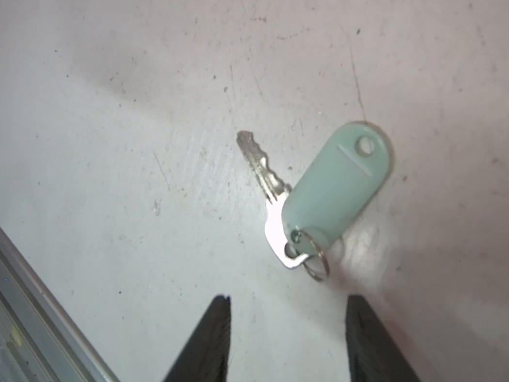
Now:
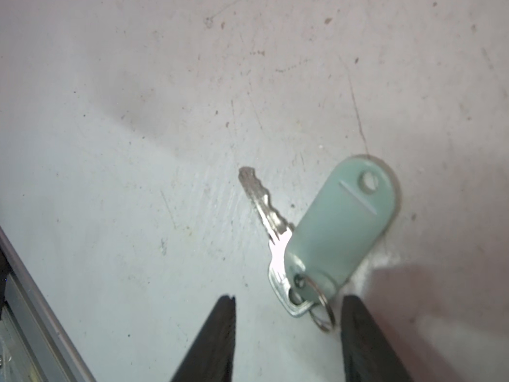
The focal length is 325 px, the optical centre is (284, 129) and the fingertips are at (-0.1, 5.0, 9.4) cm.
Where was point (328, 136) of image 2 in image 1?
[328, 102]
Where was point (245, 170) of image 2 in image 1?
[243, 134]
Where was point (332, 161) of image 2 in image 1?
[330, 126]
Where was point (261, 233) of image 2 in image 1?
[258, 194]
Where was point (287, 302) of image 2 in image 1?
[282, 256]
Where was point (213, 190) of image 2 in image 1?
[209, 153]
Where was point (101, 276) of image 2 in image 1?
[89, 237]
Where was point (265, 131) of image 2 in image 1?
[264, 97]
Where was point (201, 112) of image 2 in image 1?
[198, 77]
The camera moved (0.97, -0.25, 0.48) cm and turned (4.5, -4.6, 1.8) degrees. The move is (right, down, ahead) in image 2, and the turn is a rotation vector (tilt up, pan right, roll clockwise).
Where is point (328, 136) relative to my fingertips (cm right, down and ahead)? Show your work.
In image 1: (328, 102)
Lens distortion: small
With the camera's turn undone = (328, 102) rotated by (-4.5, 4.6, -1.8) degrees = (354, 126)
Disparity in x = 354 - 328 = 26 px
Pixels from centre = 354 - 284 = 70 px
Depth = (focal length * move right - pixels from centre * move ahead) / disparity = (325 * 0.97 - 70 * 0.48) / 26 = (315.25 - 33.6) / 26 = 281.65 / 26 = 10.8 cm
Right of the camera = (x - centre x) * depth / focal length = (328 - 284) * 10.8 / 325 = 1.5 cm
Down from the camera = (y - centre y) * depth / focal length = (136 - 129) * 10.8 / 325 = 0.2 cm
Offset = (right, down, depth) - fingertips = (1.5, 0.2, 10.8) - (-0.1, 5.0, 9.4) = (1.6, -4.8, 1.4) cm
Between the fingers? no
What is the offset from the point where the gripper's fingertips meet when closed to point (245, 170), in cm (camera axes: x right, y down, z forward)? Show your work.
In image 1: (243, 134)
Lens distortion: small
With the camera's turn undone = (243, 134) rotated by (-4.5, 4.6, -1.8) degrees = (270, 160)
Disparity in x = 270 - 245 = 25 px
Pixels from centre = 270 - 284 = -14 px
Depth = (focal length * move right - pixels from centre * move ahead) / disparity = (325 * 0.97 - (-14) * 0.48) / 25 = (315.25 - (-6.72)) / 25 = 321.97 / 25 = 12.9 cm
Right of the camera = (x - centre x) * depth / focal length = (245 - 284) * 12.9 / 325 = -1.5 cm
Down from the camera = (y - centre y) * depth / focal length = (170 - 129) * 12.9 / 325 = 1.6 cm
Offset = (right, down, depth) - fingertips = (-1.5, 1.6, 12.9) - (-0.1, 5.0, 9.4) = (-1.4, -3.4, 3.5) cm
Between the fingers? no
